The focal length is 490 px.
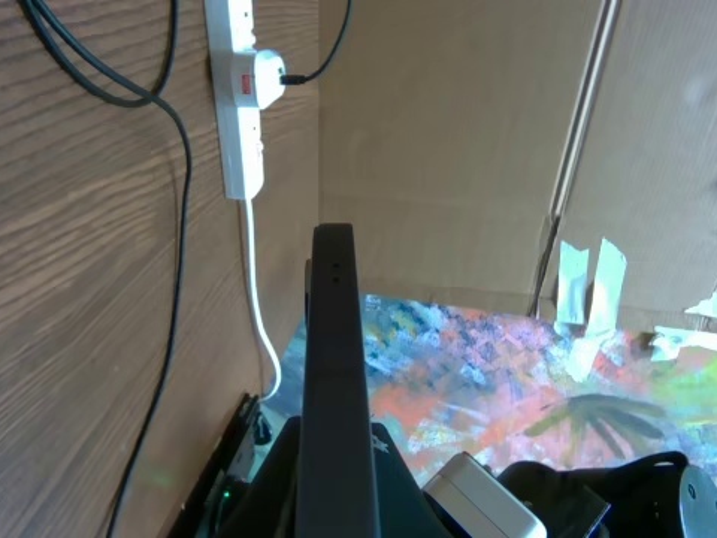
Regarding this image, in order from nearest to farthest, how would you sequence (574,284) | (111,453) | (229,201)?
(111,453)
(229,201)
(574,284)

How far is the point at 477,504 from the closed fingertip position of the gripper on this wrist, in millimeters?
113

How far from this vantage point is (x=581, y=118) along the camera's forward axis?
783 mm

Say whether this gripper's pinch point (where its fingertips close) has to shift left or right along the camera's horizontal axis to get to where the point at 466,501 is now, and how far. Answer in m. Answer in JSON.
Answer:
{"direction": "right", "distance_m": 0.044}

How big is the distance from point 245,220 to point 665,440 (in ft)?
3.276

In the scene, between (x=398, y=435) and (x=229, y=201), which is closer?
(x=229, y=201)

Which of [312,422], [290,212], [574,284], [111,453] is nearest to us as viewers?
[312,422]

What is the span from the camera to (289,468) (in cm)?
7.0

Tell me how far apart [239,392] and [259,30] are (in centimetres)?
44.1

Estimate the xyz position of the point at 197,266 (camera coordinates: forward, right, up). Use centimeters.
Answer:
(47.4, -15.8, 0.2)

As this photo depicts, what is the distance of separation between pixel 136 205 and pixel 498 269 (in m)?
0.710

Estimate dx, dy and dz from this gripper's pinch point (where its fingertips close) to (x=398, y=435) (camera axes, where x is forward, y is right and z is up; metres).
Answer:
(1.076, 0.098, -0.367)

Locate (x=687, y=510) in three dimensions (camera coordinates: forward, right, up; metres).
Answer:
(0.220, 0.148, -0.108)

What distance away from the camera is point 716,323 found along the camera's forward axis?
89.5 centimetres

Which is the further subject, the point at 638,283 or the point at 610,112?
the point at 638,283

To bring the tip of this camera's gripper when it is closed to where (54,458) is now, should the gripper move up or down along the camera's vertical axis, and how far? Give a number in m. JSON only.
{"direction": "down", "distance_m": 0.090}

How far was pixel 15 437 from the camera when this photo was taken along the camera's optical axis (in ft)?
0.903

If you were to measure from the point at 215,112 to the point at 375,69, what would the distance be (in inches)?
16.26

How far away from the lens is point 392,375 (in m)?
1.090

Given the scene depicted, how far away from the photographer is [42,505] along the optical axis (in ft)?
0.995

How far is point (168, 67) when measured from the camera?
38.0cm

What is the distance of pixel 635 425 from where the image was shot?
103.3 cm

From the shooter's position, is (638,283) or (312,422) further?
(638,283)

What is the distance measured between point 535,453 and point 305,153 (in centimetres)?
85.0

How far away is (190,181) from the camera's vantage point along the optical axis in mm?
428

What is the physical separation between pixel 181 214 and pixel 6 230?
0.600ft

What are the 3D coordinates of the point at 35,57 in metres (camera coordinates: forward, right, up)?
(0.259, -0.178, 0.116)
